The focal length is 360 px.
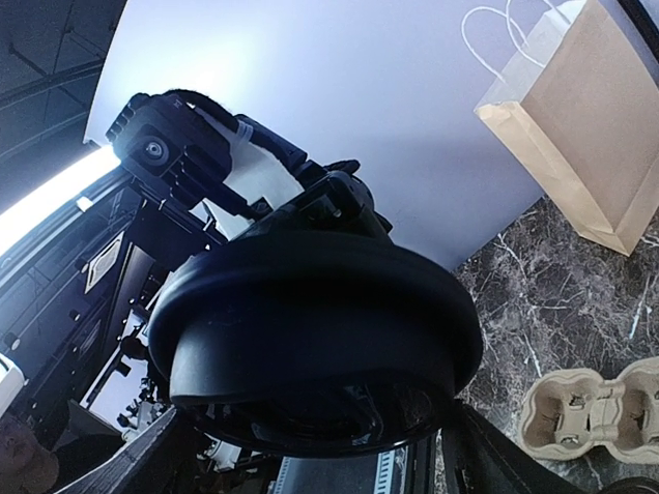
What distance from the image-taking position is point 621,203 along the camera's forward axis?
1.120ft

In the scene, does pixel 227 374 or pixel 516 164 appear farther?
pixel 516 164

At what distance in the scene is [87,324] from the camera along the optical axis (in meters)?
3.741

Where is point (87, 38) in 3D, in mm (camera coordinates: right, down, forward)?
(-2189, -1907, 2320)

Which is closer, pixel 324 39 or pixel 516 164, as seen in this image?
pixel 324 39

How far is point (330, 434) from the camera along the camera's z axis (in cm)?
9.0

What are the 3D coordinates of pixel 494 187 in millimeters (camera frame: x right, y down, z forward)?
(339, -120, 668)

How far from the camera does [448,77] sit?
571 mm

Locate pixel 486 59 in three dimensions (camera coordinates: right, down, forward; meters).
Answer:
(0.286, -0.338, 0.538)

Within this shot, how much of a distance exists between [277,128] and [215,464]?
3.500 ft

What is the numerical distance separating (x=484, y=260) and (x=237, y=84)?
1.979 feet

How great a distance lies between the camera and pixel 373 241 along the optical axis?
0.067 metres

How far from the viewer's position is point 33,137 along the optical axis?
2.289 metres

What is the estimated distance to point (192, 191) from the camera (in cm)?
14.9

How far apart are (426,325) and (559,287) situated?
508mm

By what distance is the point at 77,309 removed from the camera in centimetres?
353.7

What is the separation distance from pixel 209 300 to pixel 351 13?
24.92 inches

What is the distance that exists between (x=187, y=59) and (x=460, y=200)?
0.640 m

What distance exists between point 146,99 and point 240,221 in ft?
0.241

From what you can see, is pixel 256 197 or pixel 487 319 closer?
pixel 256 197

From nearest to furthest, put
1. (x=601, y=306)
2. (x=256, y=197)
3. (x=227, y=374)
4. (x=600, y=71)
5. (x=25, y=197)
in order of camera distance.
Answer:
(x=227, y=374), (x=256, y=197), (x=600, y=71), (x=601, y=306), (x=25, y=197)

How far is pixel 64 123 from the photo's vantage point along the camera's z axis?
2585 millimetres

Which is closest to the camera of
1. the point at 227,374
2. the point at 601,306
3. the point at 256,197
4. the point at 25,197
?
the point at 227,374
